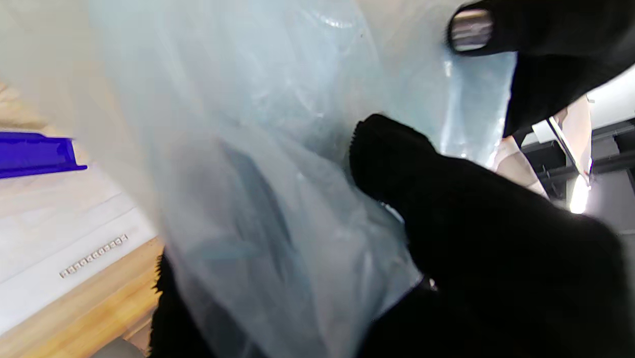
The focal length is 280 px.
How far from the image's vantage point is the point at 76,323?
341mm

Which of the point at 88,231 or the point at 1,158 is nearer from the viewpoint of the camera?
the point at 1,158

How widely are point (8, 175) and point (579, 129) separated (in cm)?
259.0

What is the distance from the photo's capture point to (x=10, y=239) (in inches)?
12.65

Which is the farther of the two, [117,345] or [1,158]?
[117,345]

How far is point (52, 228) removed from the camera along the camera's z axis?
13.56 inches

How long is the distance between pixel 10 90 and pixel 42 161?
0.049 meters

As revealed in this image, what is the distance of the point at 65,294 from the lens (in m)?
0.342

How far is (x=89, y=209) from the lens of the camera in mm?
367

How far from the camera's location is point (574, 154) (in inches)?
65.59

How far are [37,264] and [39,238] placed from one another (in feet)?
0.102

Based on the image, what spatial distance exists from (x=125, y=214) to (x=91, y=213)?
0.126ft

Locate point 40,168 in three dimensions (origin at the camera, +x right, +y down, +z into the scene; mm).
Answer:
(-195, -8, 193)

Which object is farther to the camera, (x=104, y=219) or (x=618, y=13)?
(x=104, y=219)

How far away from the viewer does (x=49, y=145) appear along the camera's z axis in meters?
0.202

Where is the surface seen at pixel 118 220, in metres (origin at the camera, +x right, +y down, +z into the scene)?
(-0.276, 0.058, 0.384)

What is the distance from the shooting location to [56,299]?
1.106 feet

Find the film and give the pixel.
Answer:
(257, 170)
